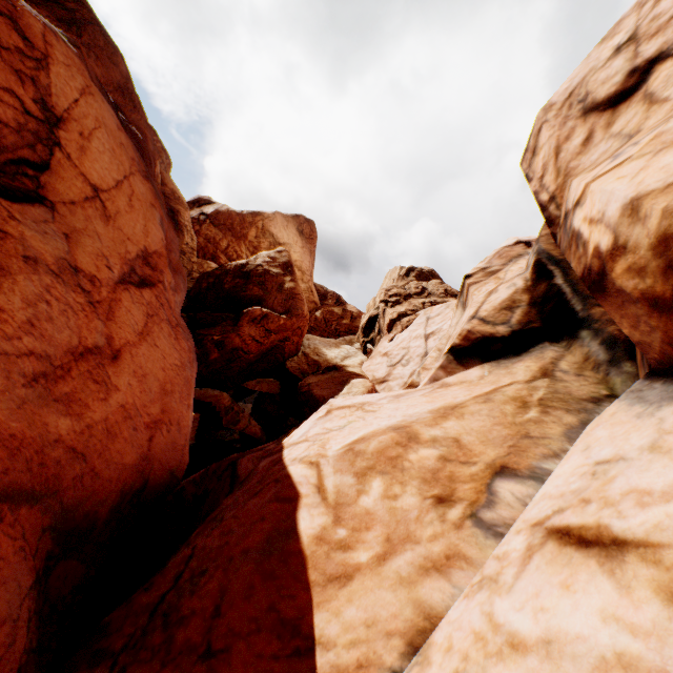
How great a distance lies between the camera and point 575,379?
6.51 metres

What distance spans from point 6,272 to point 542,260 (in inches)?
445

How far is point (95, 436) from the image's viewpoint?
683cm

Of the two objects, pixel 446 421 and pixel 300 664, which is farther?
pixel 446 421

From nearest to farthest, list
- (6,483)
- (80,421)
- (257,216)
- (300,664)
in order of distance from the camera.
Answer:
(300,664) < (6,483) < (80,421) < (257,216)

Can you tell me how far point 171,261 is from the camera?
12836 mm

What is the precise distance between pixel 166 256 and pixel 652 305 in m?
12.2

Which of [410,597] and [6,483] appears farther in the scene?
[6,483]

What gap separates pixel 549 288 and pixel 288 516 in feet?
24.9

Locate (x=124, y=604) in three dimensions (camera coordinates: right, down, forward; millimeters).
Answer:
(-3547, 4480, 5633)

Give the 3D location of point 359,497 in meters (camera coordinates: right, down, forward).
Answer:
(0.36, 2.59, 5.40)

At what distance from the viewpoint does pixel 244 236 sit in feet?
137

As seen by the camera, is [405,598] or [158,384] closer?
[405,598]

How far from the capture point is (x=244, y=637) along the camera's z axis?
13.8 feet

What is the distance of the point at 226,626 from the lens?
4.34m

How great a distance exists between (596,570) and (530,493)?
101 inches

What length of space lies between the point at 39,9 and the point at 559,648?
35.5m

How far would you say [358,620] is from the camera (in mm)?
4074

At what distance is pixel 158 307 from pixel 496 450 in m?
9.86

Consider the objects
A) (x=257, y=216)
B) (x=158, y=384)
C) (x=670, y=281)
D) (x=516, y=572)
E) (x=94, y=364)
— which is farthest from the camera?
(x=257, y=216)

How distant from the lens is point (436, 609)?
398 cm

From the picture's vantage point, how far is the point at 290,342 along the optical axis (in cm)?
3117

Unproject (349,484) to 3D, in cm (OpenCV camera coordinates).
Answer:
(22, 247, 562)
